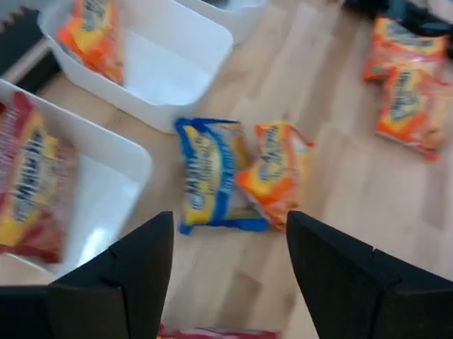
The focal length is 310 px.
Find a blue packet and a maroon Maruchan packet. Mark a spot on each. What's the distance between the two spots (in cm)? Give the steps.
Blue packet: at (219, 206), depth ≈ 33.6 cm
Maroon Maruchan packet: at (27, 169), depth ≈ 25.1 cm
Gap in the image plane ≈ 16.8 cm
Depth gap = 33.6 - 25.1 = 8.5 cm
Total distance = √(gap in the image plane² + depth gap²) = √(16.8² + 8.5²) = 18.8 cm
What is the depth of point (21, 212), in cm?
23.7
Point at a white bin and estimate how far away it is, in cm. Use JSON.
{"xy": [176, 43], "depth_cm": 43.3}
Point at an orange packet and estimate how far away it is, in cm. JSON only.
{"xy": [273, 182], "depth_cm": 33.7}
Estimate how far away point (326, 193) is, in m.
0.418
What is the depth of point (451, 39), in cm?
56.8
